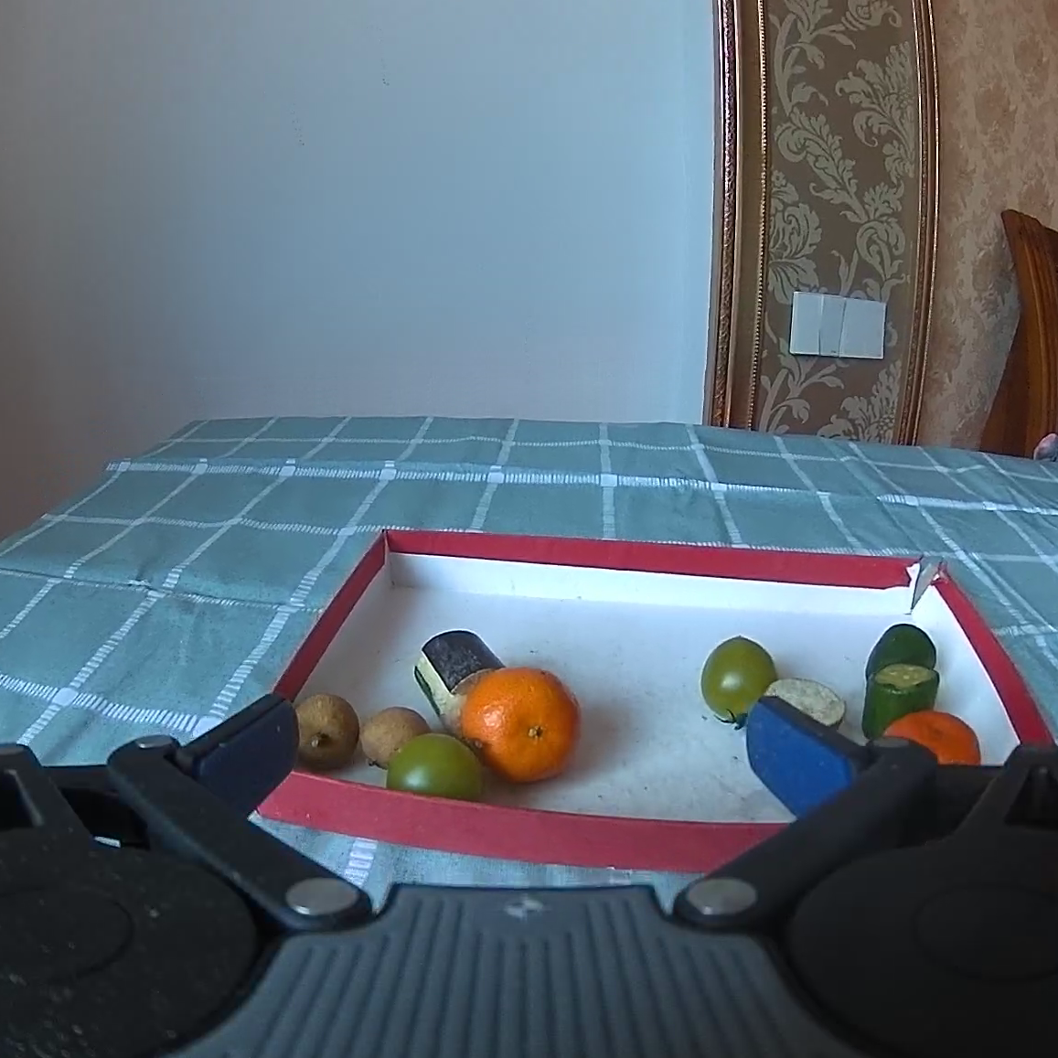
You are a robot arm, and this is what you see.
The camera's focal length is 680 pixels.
Measure the green tomato at (436, 766) for me, longest side. 3.3 cm
Which lies at a shorter distance from the camera: the red-rimmed tray at (635, 556) or the green tomato at (436, 766)? the green tomato
